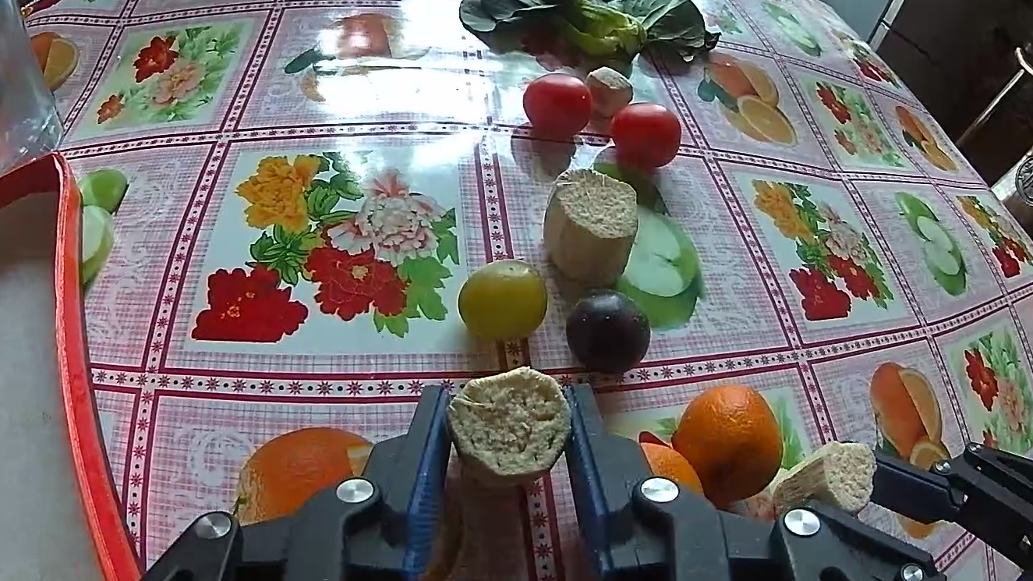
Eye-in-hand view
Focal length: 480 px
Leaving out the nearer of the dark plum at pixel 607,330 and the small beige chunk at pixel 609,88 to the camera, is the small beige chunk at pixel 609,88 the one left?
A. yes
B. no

A

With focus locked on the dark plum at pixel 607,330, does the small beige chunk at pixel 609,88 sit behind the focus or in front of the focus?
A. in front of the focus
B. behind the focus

B

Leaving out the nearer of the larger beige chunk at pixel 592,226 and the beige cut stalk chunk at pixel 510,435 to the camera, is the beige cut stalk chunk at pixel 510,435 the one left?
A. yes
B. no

B

